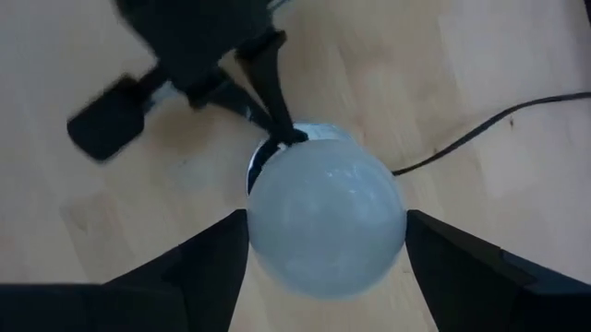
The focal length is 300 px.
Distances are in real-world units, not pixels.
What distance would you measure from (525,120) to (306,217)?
26.5 cm

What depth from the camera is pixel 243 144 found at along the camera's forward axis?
24.7cm

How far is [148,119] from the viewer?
242 mm

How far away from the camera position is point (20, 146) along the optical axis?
0.780ft

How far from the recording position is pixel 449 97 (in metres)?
0.257

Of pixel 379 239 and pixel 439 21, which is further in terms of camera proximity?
pixel 439 21

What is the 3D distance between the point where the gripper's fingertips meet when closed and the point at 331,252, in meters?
0.013

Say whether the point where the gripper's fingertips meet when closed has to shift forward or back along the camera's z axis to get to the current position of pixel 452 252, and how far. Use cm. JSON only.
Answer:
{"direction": "back", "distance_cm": 3.3}

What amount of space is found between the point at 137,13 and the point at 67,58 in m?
0.175

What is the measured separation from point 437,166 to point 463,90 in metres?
0.069

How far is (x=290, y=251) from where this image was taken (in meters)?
0.101

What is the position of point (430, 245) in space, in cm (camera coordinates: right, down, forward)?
(3.8, 2.3, 8.7)

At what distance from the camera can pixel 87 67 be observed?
0.236 metres

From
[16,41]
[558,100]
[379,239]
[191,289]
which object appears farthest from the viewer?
[558,100]

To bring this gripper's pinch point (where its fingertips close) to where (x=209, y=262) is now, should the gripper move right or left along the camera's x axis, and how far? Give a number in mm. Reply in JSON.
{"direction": "left", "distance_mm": 32}

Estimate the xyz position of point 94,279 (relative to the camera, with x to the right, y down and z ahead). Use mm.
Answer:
(-170, 94, 247)

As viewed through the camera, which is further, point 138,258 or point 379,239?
point 138,258

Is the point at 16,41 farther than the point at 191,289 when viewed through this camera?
Yes

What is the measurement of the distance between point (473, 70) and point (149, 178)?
0.948 ft

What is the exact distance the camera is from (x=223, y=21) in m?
0.116

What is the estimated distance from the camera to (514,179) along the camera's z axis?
267mm

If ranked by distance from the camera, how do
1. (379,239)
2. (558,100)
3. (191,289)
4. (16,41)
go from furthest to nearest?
(558,100)
(16,41)
(379,239)
(191,289)

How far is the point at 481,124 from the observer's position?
0.261 metres

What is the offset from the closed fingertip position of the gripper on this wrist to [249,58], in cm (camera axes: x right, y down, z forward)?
(-4.0, -8.4, 6.9)

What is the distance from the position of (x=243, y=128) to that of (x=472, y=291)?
0.205 m

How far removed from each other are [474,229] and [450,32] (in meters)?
0.173

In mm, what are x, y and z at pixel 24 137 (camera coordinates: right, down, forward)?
(-220, -24, 237)
